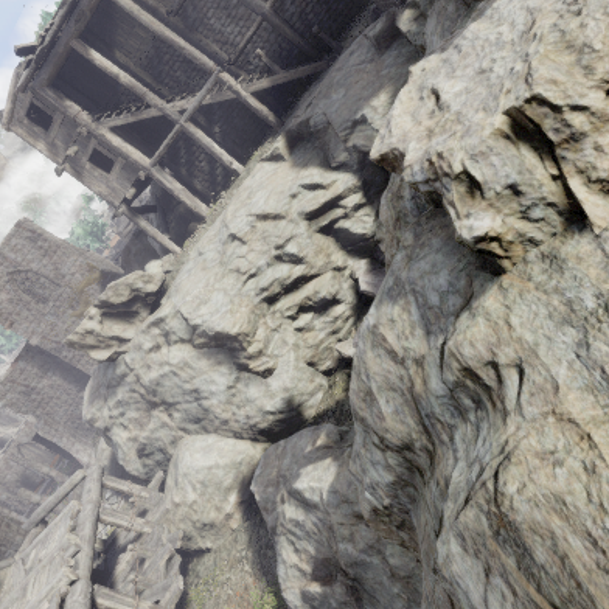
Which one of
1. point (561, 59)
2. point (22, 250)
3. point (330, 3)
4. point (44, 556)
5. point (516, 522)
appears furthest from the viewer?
point (22, 250)

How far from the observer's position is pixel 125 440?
64.8 feet

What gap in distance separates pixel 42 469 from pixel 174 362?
2207 cm

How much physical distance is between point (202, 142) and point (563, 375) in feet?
59.6

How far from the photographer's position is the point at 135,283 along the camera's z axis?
17.3 meters

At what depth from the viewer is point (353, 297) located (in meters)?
15.8

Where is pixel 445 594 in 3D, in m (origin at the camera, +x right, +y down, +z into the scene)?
(0.83, 1.72, 3.25)

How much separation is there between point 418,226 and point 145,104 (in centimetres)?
1690

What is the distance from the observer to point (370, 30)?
14289 mm

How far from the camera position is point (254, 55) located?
747 inches

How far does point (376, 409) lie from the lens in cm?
414

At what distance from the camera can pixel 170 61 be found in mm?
19073

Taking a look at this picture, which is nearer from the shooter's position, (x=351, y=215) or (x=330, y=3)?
(x=351, y=215)

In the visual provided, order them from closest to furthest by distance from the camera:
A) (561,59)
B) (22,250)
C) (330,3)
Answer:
(561,59), (330,3), (22,250)

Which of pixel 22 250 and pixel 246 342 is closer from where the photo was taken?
pixel 246 342

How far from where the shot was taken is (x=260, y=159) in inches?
694

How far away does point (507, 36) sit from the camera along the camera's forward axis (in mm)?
3496

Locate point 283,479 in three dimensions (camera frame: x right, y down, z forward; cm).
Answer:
(-49, 360, 1086)

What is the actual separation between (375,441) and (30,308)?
31.0m

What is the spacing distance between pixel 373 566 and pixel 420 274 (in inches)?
236

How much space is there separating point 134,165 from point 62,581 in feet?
46.6

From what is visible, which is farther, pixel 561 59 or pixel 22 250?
pixel 22 250

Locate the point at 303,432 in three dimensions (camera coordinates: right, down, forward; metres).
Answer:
(-0.06, 2.64, 10.85)
